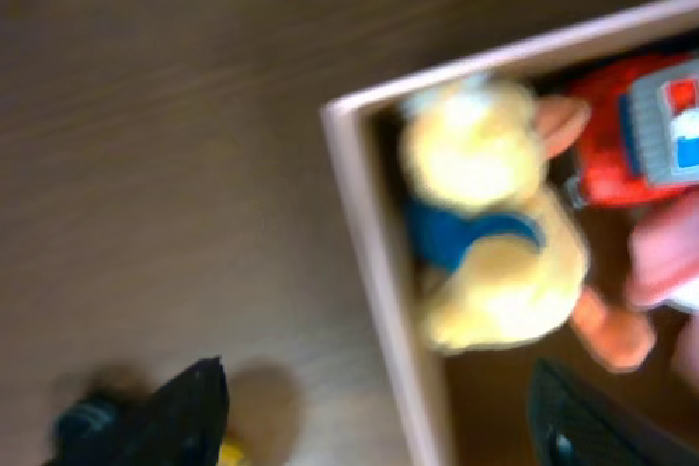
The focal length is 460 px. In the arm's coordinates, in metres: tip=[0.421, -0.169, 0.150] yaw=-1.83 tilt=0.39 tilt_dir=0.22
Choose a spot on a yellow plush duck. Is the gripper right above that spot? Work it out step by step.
Yellow plush duck: pixel (496, 235)
Going straight down, the gripper lands at: (412, 297)
Offset right in the image ~ 0.027 m
Offset up in the image ~ 0.023 m
Image right, in the arm's axes = (cos(yaw), sin(yaw)) = (cos(-1.83), sin(-1.83)) = (-0.256, -0.967)
Image up, in the arm's axes = (-sin(yaw), cos(yaw)) = (0.967, -0.256)
Move = offset right * image right + offset up * image up = 0.027 * (-0.256, -0.967) + 0.023 * (0.967, -0.256) = (0.015, -0.032) m
New position = tip + move = (0.421, -0.169) + (0.015, -0.032) = (0.436, -0.201) m
Length of the move = sqrt(0.015**2 + (-0.032)**2) = 0.035 m
Lined up (within 0.02 m)? 0.035 >= 0.02, so no
